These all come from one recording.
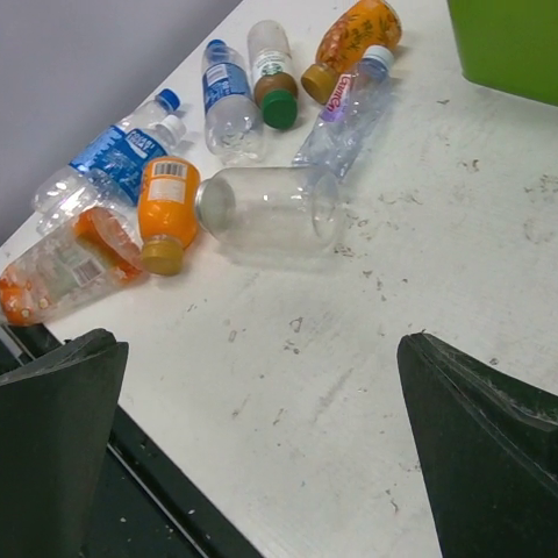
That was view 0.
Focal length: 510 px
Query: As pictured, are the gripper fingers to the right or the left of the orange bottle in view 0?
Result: Right
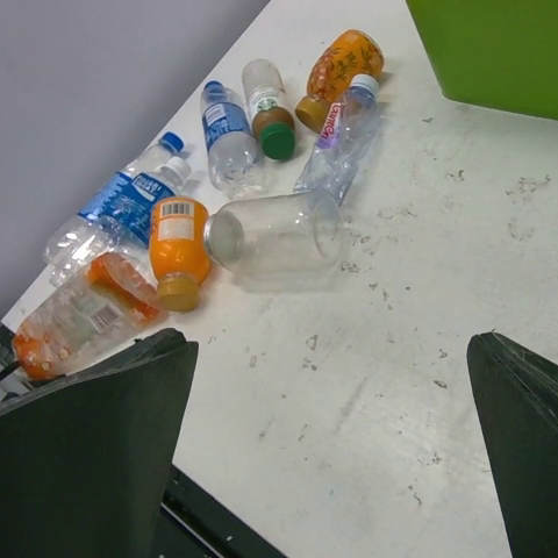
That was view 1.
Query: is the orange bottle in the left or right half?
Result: Left
